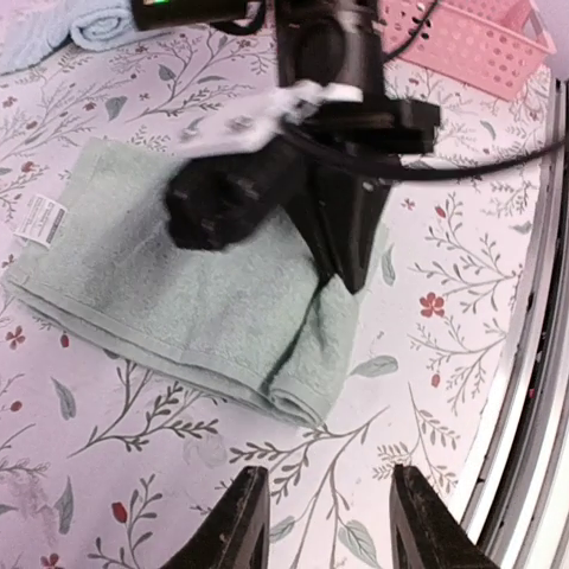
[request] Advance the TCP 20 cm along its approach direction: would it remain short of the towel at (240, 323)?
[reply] No
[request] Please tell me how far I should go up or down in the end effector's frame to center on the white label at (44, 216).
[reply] 2.8 cm up
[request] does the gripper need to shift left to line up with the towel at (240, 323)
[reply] Yes
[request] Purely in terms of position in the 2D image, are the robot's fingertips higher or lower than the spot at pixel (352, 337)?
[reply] Lower
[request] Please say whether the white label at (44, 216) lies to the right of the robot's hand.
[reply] No
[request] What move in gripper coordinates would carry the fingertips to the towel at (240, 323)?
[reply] 4.9 cm left, then 2.5 cm down, then 11.9 cm forward
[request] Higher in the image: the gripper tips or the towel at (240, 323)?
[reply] The towel at (240, 323)
